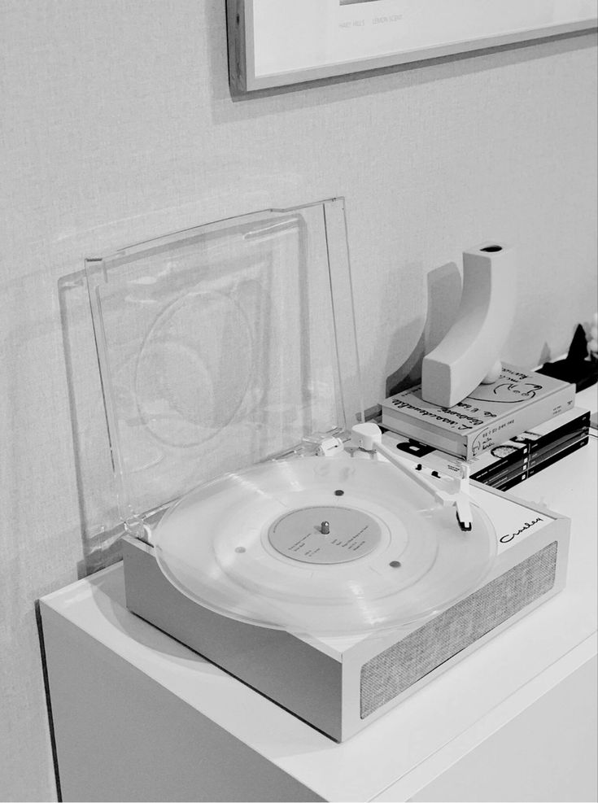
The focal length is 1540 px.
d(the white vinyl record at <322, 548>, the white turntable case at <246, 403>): 0.2 m
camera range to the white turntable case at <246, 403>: 1.5 m
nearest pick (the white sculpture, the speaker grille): The speaker grille
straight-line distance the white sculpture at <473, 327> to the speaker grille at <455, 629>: 0.4 m
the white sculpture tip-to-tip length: 0.2 m
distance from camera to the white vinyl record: 1.3 m
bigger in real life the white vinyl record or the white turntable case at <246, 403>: The white turntable case
